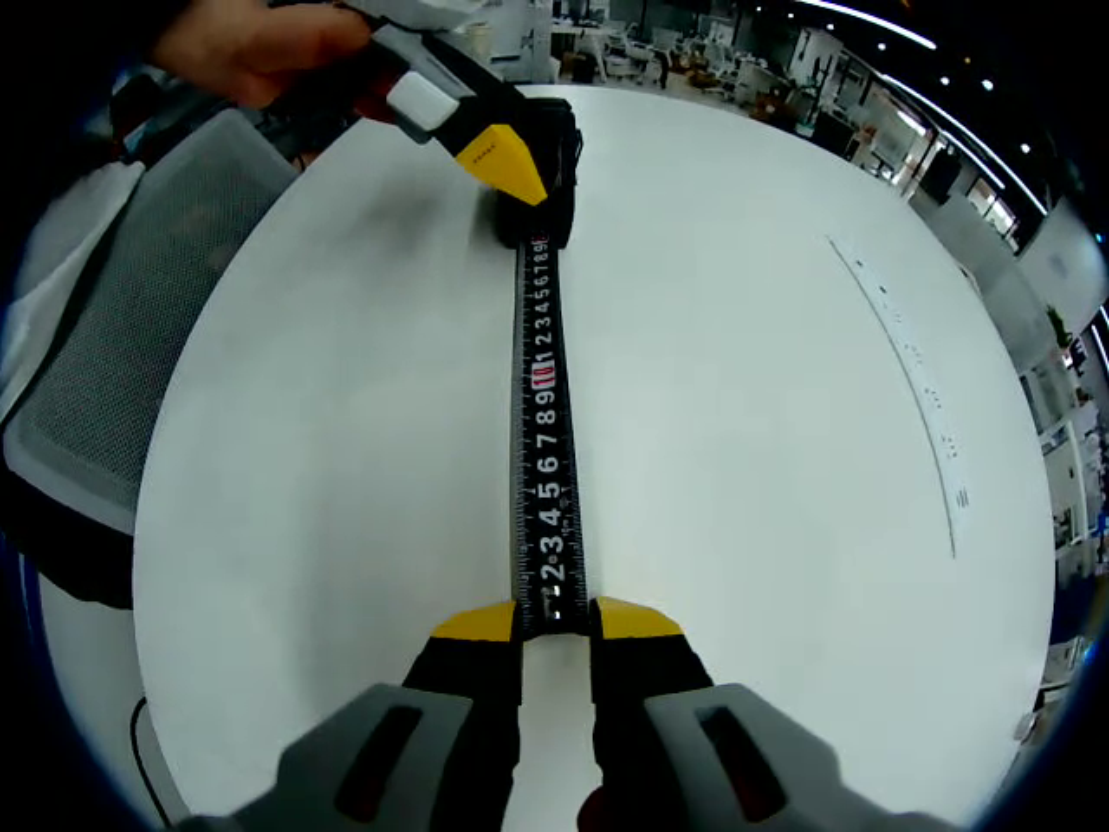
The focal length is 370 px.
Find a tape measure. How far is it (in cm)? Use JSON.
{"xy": [551, 597], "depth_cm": 11.4}
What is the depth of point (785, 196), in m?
0.29
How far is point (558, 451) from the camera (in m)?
0.14
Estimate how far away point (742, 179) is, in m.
0.29
